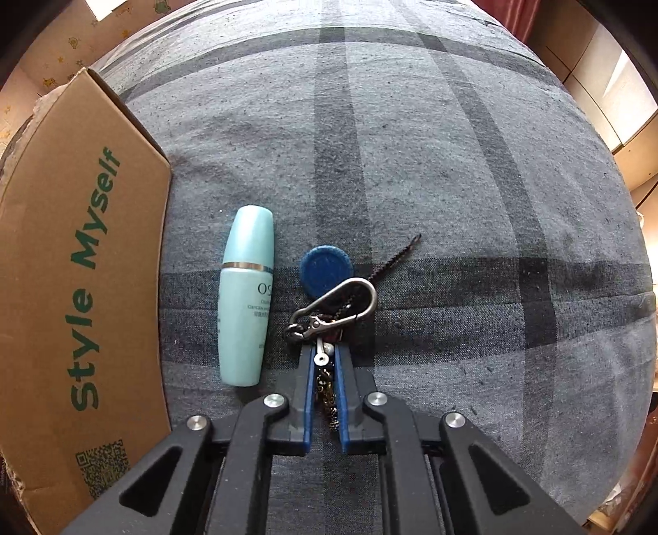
The actual distance between the pale teal bottle located at x=246, y=296 and the keychain located at x=333, y=307 is close to four centimetres.
